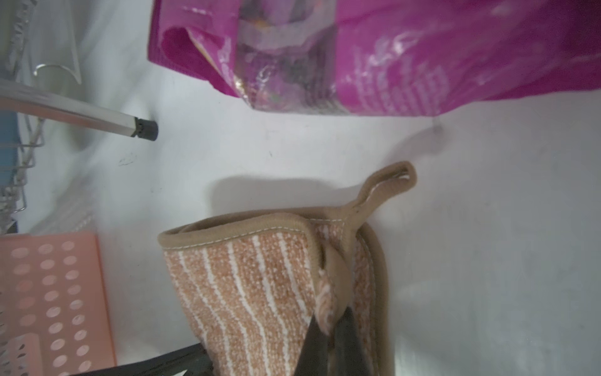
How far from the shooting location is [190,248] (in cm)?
12.1

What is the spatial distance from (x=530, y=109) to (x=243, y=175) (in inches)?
5.24

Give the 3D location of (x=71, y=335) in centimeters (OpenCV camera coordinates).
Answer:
(-23.8, 12.9, 20.8)

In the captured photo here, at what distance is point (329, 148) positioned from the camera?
0.105 m

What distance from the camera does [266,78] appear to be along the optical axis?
7.3 cm

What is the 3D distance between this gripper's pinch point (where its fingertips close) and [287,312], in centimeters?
2.4

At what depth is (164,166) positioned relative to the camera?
0.174 metres

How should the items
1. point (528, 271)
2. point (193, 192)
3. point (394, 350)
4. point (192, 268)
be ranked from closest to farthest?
point (528, 271), point (394, 350), point (192, 268), point (193, 192)

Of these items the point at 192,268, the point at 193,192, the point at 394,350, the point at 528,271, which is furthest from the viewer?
the point at 193,192

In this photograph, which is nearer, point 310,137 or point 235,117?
point 310,137

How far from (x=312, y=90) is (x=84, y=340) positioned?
32.3 cm

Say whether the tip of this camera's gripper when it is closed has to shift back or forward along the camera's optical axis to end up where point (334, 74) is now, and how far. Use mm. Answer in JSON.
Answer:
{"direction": "back", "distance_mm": 35}

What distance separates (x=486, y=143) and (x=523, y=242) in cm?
3.5

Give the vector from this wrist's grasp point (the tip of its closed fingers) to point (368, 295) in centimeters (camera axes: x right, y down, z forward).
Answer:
(2.1, -0.8, 0.1)

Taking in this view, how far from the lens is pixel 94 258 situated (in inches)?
9.23

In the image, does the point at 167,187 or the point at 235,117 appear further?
the point at 167,187

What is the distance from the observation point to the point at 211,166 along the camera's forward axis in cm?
14.7

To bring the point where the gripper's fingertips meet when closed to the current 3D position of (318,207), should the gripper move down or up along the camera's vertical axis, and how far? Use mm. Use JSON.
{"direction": "up", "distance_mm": 45}

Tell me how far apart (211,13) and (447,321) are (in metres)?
0.143

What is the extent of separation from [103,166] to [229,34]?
9.81 inches

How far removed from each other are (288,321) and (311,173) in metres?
0.073

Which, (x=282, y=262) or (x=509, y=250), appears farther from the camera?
(x=282, y=262)

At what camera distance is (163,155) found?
17.3 cm

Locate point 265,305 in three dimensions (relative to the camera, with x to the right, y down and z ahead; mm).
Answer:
(-24, 56, 113)

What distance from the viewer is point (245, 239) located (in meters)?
0.111

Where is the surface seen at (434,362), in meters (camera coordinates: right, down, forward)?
(0.052, 0.066, 0.089)

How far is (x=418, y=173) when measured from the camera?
89 mm
